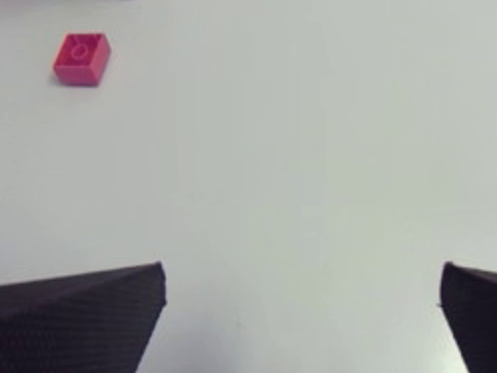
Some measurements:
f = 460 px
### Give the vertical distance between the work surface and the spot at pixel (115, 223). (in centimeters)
0.0

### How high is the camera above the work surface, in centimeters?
24.4

